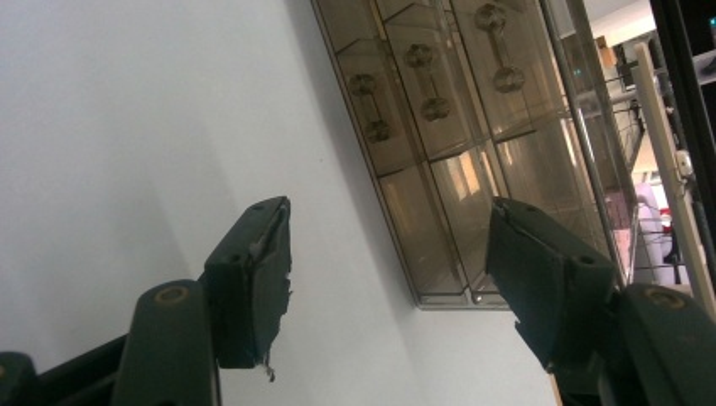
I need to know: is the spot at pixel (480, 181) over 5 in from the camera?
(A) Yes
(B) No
A

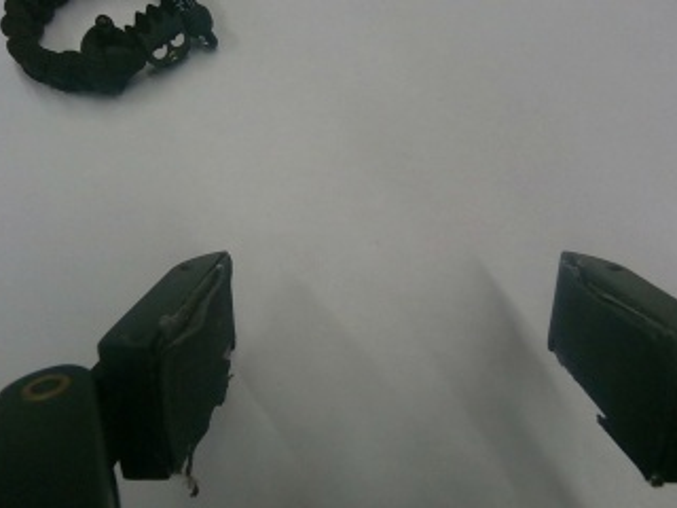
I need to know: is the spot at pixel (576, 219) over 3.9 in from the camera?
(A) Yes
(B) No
A

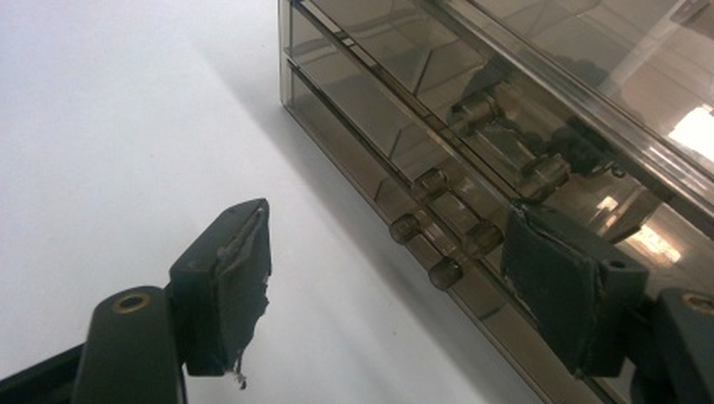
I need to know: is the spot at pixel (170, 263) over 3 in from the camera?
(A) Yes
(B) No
A

